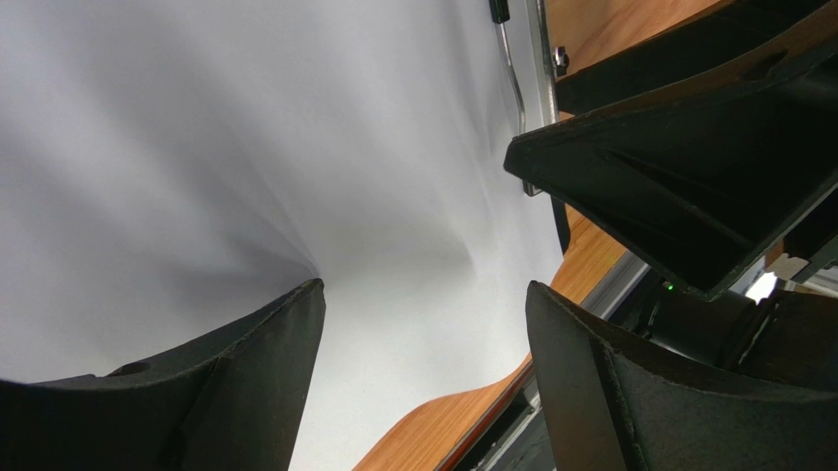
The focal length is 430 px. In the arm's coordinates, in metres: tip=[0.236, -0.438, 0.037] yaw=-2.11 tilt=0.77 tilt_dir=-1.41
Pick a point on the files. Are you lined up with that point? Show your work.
Files: at (196, 147)
Where the gripper would land if lowered vertically: (381, 264)
Gap right in the image ≈ -0.059 m
Gap up in the image ≈ 0.053 m
Image right, in the arm's axes = (cos(yaw), sin(yaw)) = (cos(-2.11), sin(-2.11)) = (-0.513, -0.858)
Image up, in the arm's axes = (-sin(yaw), cos(yaw)) = (0.858, -0.513)
Move = gap right × image right + gap up × image up = -0.059 × (-0.513, -0.858) + 0.053 × (0.858, -0.513) = (0.076, 0.023) m
New position = tip + move = (0.236, -0.438) + (0.076, 0.023) = (0.312, -0.415) m
Distance to move = √(0.076² + 0.023²) = 0.079 m
Lined up (within 0.02 m)? 0.079 ≥ 0.02, so no
